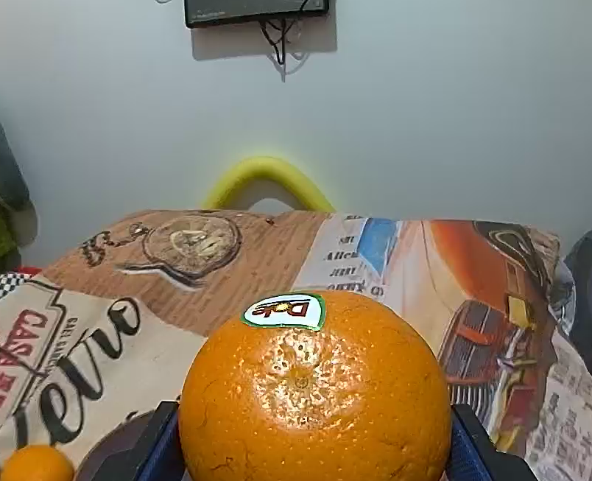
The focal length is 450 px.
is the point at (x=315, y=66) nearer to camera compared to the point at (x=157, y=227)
no
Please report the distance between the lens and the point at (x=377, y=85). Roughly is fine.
4 feet
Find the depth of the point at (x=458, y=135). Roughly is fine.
4 feet
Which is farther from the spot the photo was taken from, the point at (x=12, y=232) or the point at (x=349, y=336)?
the point at (x=12, y=232)
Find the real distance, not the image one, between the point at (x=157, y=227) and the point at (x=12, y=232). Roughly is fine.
4 feet
